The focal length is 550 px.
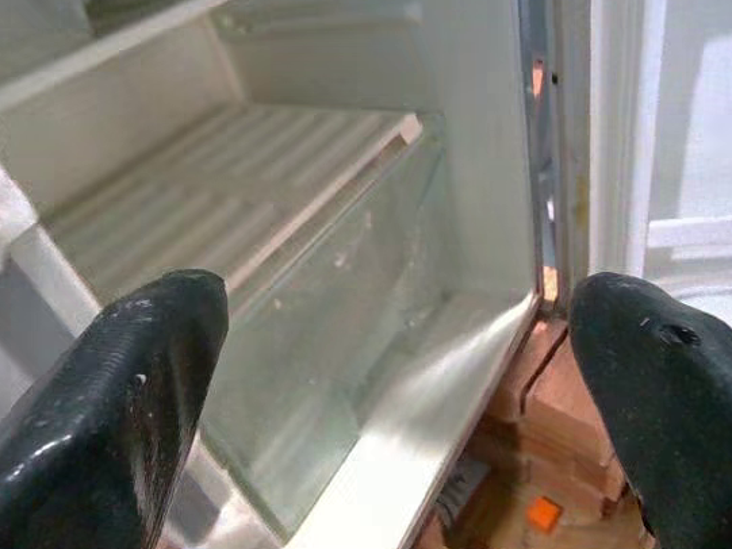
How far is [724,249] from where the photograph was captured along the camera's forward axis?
457 mm

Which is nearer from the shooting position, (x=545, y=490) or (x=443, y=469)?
(x=443, y=469)

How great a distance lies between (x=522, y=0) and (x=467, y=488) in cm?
58.1

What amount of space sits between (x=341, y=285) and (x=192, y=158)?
0.180 metres

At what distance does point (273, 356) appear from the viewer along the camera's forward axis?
41.3 cm

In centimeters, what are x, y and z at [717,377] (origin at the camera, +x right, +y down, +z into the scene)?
(4.1, 1.2, 6.4)

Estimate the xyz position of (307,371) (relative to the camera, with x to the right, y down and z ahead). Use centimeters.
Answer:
(-4.9, 8.0, 45.5)

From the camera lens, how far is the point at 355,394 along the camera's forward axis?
0.523m

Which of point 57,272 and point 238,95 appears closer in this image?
point 57,272

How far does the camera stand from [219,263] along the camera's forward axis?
359 millimetres

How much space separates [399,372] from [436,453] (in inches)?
3.95

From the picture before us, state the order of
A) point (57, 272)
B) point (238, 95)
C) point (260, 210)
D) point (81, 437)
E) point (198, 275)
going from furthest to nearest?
point (238, 95)
point (260, 210)
point (57, 272)
point (198, 275)
point (81, 437)

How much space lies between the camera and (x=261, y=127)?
51.4 cm

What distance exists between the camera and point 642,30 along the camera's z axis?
0.349 metres

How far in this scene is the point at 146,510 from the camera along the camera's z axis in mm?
70

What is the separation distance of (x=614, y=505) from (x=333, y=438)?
35.3 centimetres

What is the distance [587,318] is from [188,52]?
0.602m

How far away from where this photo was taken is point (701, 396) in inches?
2.59

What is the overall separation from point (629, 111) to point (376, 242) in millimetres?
222

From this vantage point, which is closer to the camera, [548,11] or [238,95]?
[548,11]

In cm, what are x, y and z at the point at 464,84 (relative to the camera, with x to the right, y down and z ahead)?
(8.9, -17.2, 49.7)

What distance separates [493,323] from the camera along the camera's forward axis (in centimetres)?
61.1

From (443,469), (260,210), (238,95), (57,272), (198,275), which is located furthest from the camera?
(238,95)
